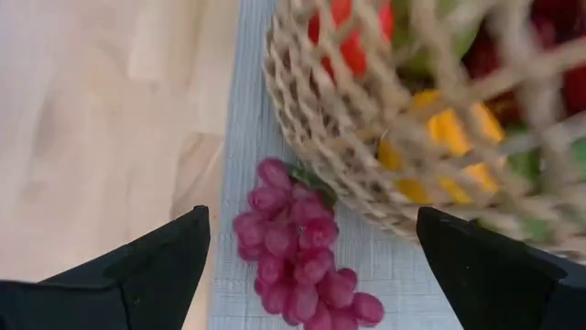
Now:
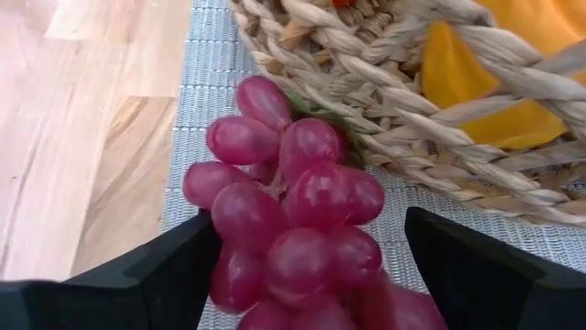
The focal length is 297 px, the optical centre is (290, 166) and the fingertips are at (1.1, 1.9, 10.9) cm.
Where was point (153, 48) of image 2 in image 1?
[205, 92]
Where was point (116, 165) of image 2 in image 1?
[187, 180]
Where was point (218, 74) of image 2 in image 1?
[251, 117]
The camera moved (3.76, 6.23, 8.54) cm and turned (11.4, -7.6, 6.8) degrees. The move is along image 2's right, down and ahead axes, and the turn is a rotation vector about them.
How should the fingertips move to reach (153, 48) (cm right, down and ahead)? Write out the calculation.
Match in image 1: (205, 92)
Lens distortion: small
Without the rotation = (205, 92) rotated by (-11.4, 7.6, -6.8) degrees = (244, 161)
Disparity in y = 161 − 48 = 113 px
Pixels from centre = 161 − 166 = -5 px
Depth = (focal length × move down − pixels from centre × move ahead) ÷ disparity = (297 × 6.23 − (-5) × 8.54) ÷ 113 = (1850.31 − (-42.7)) ÷ 113 = 1893.01 ÷ 113 = 16.8 cm
Right of the camera = (x − centre x) × depth ÷ focal length = (153 − 290) × 16.8 ÷ 297 = -7.7 cm
Down from the camera = (y − centre y) × depth ÷ focal length = (48 − 166) × 16.8 ÷ 297 = -6.7 cm
Offset = (right, down, depth) − fingertips = (-7.7, -6.7, 16.8) − (1.1, 1.9, 10.9) = (-8.8, -8.6, 5.9) cm
Between the fingers? no
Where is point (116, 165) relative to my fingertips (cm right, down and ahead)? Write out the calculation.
Match in image 1: (187, 180)
Lens distortion: small
Without the rotation = (187, 180) rotated by (-11.4, 7.6, -6.8) degrees = (233, 249)
Disparity in x = 233 − 116 = 117 px
Pixels from centre = 233 − 290 = -57 px
Depth = (focal length × move right − pixels from centre × move ahead) ÷ disparity = (297 × 3.76 − (-57) × 8.54) ÷ 117 = (1116.72 − (-486.78)) ÷ 117 = 1603.5 ÷ 117 = 13.7 cm
Right of the camera = (x − centre x) × depth ÷ focal length = (116 − 290) × 13.7 ÷ 297 = -8.0 cm
Down from the camera = (y − centre y) × depth ÷ focal length = (165 − 166) × 13.7 ÷ 297 = 0.0 cm
Offset = (right, down, depth) − fingertips = (-8.0, 0.0, 13.7) − (1.1, 1.9, 10.9) = (-9.1, -1.9, 2.8) cm
Between the fingers? no
